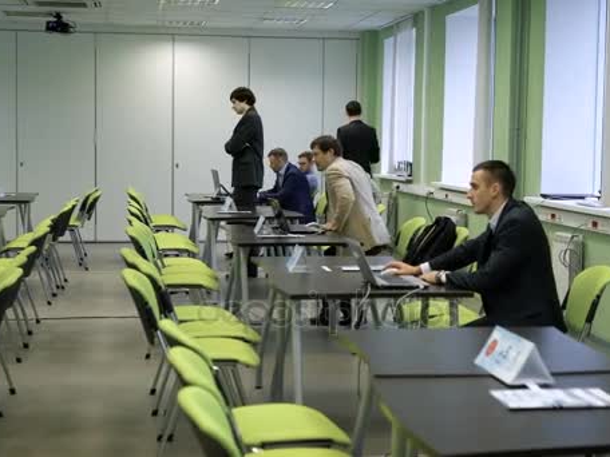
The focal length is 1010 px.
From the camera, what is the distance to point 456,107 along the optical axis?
10.7m

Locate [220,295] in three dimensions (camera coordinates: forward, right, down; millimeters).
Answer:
(8056, -679, 540)

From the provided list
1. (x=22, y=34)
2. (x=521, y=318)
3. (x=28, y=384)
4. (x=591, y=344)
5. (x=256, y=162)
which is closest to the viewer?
(x=521, y=318)

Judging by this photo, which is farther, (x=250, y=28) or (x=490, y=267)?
(x=250, y=28)

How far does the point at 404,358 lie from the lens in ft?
10.4

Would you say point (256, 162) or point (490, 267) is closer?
point (490, 267)

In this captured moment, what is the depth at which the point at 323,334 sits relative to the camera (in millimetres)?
7296

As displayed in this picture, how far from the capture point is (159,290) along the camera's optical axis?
15.1 feet

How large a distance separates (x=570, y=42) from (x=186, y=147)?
6.91m

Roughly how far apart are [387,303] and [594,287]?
1.56 metres

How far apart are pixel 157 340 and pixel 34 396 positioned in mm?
1121

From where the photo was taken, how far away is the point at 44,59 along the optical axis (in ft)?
44.3

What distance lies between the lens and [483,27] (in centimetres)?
918

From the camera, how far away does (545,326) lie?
4.06 m

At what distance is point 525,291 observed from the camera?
4.41 metres

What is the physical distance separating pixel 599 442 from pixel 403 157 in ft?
33.6

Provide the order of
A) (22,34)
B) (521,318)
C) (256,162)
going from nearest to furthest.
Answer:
(521,318)
(256,162)
(22,34)

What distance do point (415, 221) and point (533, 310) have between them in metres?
2.74

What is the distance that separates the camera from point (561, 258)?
737 cm

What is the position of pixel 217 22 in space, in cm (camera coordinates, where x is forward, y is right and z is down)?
(1287, -112, -264)

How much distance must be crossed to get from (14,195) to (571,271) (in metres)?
6.45

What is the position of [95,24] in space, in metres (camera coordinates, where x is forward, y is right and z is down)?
(13.45, -2.79, -2.72)
